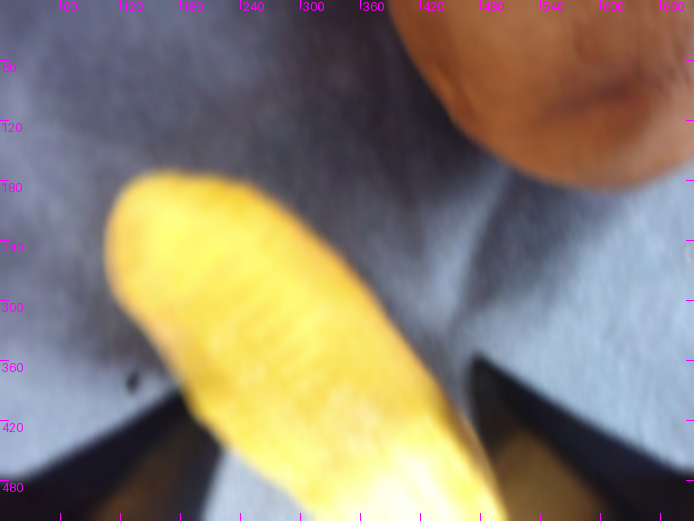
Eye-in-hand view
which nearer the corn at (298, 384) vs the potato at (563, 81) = potato
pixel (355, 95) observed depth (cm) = 12.3
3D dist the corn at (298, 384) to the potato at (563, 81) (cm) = 7.1
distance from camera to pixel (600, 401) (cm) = 18.3
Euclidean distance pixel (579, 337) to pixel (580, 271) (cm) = 2.3
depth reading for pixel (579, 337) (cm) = 17.0
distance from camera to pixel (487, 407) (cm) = 11.3
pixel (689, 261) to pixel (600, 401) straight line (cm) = 5.6
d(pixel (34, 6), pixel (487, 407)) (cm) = 11.9
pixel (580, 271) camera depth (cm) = 16.1
